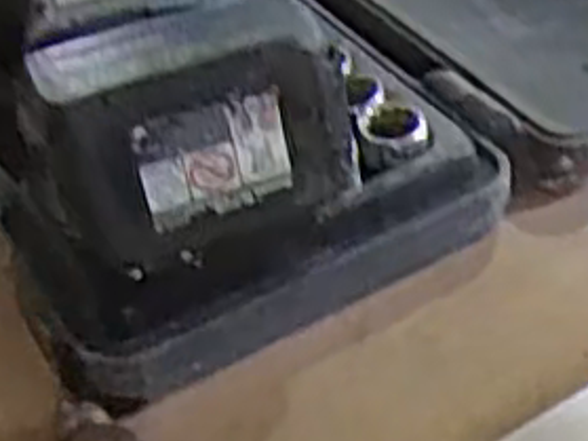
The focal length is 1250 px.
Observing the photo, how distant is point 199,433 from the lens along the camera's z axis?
48.0cm

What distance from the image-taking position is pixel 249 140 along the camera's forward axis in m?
0.447

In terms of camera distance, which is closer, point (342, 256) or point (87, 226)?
point (87, 226)

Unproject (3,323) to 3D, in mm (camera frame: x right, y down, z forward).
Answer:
(-118, 42, 524)

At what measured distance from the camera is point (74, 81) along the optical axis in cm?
43.1

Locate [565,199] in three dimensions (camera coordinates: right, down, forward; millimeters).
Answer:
(124, -10, 564)

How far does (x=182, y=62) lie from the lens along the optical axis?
43.3cm

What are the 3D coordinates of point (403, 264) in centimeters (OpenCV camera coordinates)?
(4.6, 1.8, 51.7)

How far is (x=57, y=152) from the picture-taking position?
17.17 inches

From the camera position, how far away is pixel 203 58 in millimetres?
431

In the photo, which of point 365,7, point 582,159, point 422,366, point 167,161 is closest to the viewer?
point 167,161

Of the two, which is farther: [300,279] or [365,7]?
[365,7]

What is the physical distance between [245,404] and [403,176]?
114mm

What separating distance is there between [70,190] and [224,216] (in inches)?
2.16

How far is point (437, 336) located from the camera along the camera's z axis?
1.644 ft

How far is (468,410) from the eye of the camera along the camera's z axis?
475 mm

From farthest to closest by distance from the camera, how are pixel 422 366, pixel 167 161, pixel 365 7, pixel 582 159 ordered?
1. pixel 365 7
2. pixel 582 159
3. pixel 422 366
4. pixel 167 161

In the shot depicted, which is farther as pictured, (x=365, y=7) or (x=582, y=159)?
(x=365, y=7)

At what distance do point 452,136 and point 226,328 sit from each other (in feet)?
0.431

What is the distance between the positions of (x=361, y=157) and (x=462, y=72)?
8.5 centimetres

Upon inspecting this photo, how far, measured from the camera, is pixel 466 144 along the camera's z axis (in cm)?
53.5

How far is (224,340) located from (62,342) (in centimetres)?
6.1

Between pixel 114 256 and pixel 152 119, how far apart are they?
6.0 cm
